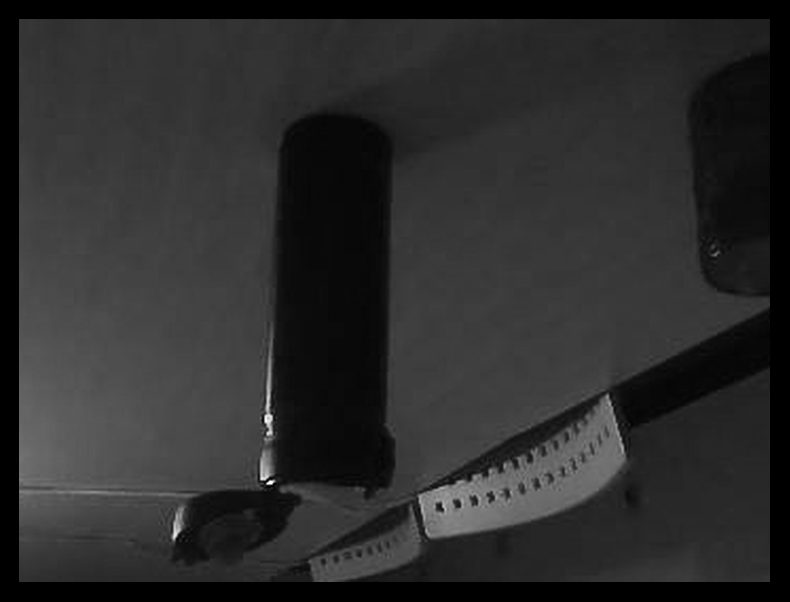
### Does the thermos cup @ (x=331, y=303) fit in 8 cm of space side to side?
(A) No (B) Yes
B

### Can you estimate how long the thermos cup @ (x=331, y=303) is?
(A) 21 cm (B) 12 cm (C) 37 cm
A

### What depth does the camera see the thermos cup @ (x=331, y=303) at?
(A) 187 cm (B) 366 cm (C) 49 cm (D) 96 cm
C

